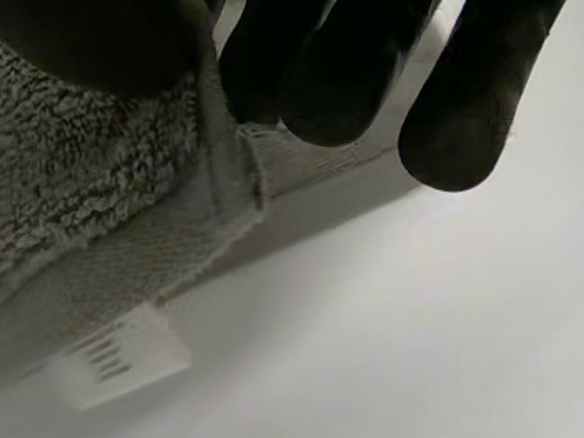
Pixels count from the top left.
Where along the depth axis is the spot at 331,338, counting from the camera?
[A] 19 in
[B] 11 in
[B] 11 in

Roughly how far is the spot at 4,413 from the spot at 541,373 in the actual scene?
[A] 10 in
[B] 19 in
[C] 5 in
[D] 3 in
[A] 10 in

the spot at 318,333 further than 17 in from cam
[A] Yes
[B] No
[B] No

I need to know which is nearer the camera, the spot at 559,347 or the spot at 455,413.
[A] the spot at 559,347
[B] the spot at 455,413
[B] the spot at 455,413

Please report the distance between the lens and the spot at 541,373.
[A] 13 in
[B] 46 in
[C] 25 in
[A] 13 in

Is it the spot at 4,413 or the spot at 478,233 that's farther from the camera?
[A] the spot at 4,413
[B] the spot at 478,233
[B] the spot at 478,233

How distant is the spot at 331,338 from the spot at 559,347?
[A] 3 in
[B] 6 in
[C] 9 in
[B] 6 in

Please give distance of the spot at 478,233 from the spot at 455,413.
[A] 4 in
[B] 2 in
[C] 6 in
[A] 4 in

